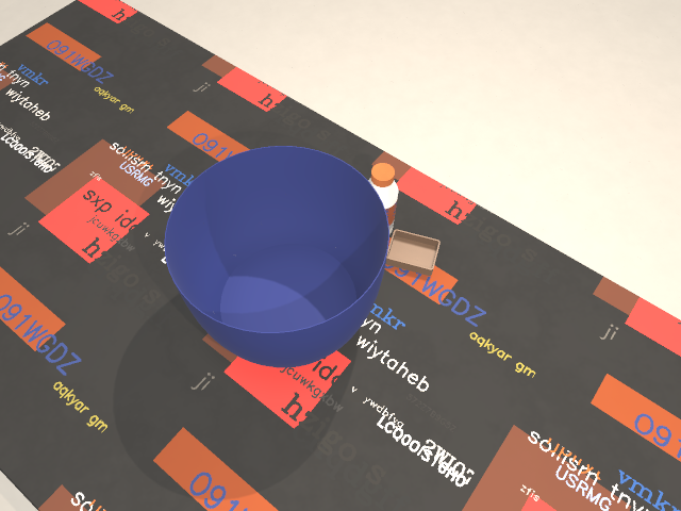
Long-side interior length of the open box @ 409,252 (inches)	2.5
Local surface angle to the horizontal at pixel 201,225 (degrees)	85
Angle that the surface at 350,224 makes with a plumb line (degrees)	11
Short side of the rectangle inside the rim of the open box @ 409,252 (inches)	1.9
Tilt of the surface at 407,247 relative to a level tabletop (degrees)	0
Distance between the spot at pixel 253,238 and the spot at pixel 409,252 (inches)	8.7
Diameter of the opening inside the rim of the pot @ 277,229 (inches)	9.5
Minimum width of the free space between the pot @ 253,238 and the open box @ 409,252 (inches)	1.9
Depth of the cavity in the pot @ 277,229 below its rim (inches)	6.7
